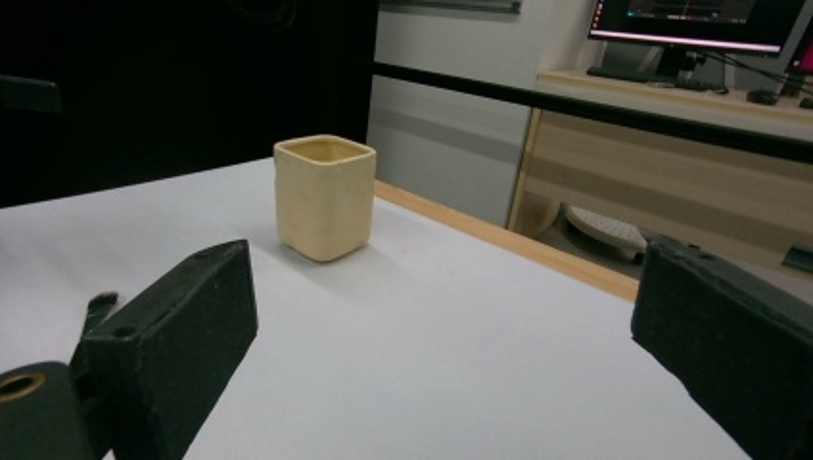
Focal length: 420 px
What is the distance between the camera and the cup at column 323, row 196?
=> 38.7 centimetres, roughly.
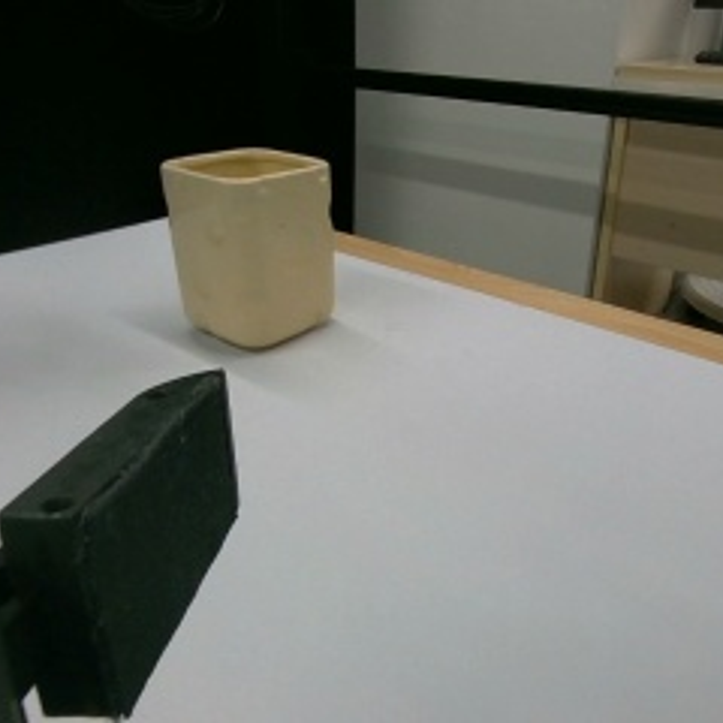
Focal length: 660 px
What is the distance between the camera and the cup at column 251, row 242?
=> 37.9 centimetres, roughly.
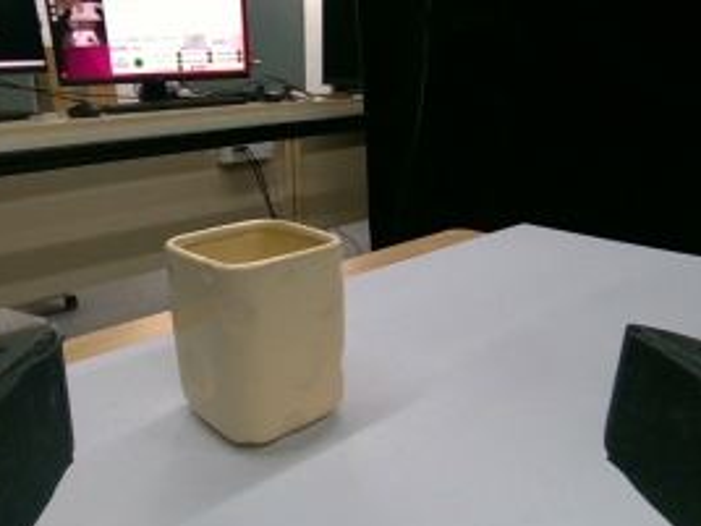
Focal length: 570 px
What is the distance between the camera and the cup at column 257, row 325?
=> 28.3 centimetres, roughly.
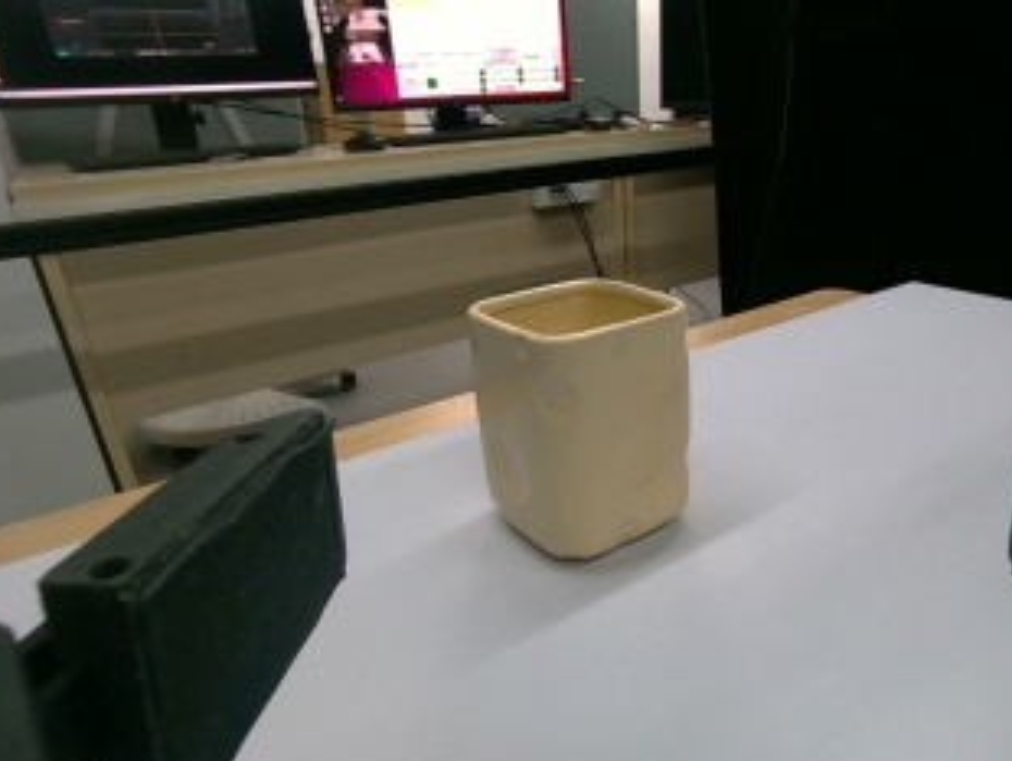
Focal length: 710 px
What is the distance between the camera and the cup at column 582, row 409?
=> 28.4 centimetres, roughly.
